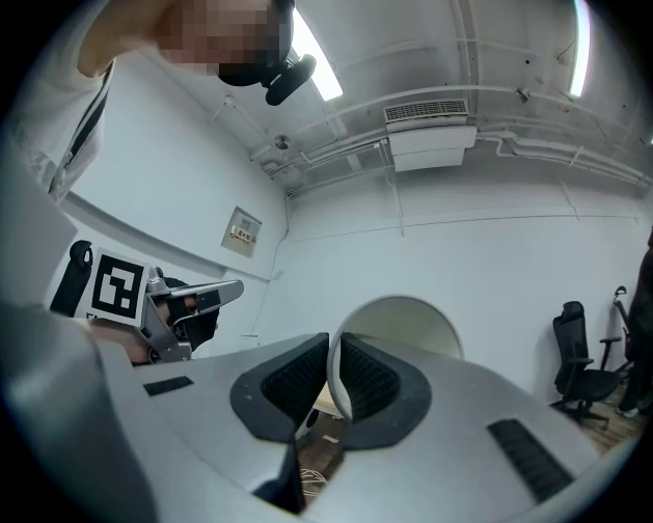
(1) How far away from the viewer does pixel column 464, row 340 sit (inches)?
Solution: 39.7 in
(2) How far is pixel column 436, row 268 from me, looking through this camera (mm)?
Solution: 1353 mm
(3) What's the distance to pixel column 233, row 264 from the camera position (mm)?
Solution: 1773 mm
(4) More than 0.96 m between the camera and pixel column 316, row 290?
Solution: Yes
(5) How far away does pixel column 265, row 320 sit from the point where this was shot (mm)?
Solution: 2055 mm
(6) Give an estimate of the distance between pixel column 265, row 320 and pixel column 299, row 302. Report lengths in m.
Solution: 0.587 m
